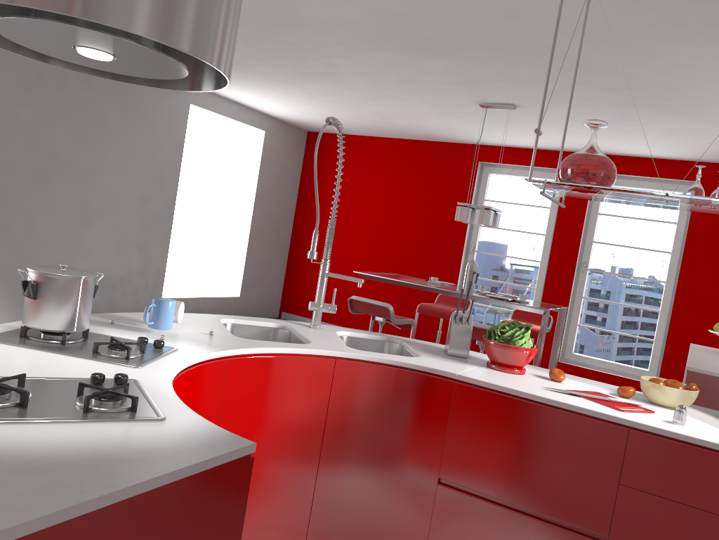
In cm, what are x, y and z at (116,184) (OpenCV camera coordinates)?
(-233, -82, 599)

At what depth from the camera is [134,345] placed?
1.89m

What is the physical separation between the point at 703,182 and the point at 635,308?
1436 millimetres

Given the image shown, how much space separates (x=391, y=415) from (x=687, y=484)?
3.30ft

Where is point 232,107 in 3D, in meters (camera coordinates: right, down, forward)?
(-1.47, -1.87, 7.18)

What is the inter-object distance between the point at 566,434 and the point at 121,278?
5174 millimetres

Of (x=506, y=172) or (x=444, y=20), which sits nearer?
(x=444, y=20)

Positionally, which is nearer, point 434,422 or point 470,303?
point 434,422

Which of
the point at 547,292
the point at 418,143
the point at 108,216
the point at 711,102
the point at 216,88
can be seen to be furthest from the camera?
the point at 418,143

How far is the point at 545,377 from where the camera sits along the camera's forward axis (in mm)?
2509

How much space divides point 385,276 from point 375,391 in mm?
3073

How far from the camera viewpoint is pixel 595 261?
22.4 ft

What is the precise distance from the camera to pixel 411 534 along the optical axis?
2.36m

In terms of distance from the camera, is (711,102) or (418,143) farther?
(418,143)

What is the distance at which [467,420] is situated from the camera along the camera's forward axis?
227 centimetres

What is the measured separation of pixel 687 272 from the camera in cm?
628

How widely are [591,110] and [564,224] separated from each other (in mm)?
2082

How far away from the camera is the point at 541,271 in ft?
23.2

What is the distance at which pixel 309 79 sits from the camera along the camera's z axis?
5.51 m

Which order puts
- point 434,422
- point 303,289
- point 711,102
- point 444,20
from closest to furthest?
point 434,422, point 444,20, point 711,102, point 303,289

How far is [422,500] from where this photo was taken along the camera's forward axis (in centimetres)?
235

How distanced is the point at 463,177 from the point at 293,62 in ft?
10.1

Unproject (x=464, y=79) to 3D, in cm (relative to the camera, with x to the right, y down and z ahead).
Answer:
(79, -143, 469)
